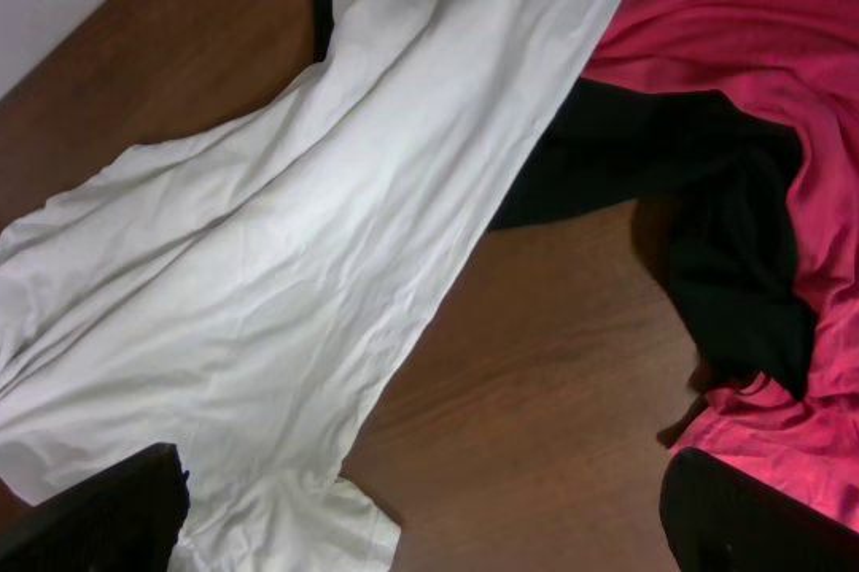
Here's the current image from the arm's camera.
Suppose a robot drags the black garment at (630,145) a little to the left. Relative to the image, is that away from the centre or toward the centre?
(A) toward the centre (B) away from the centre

(A)

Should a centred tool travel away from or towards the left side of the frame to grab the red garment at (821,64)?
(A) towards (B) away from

(B)

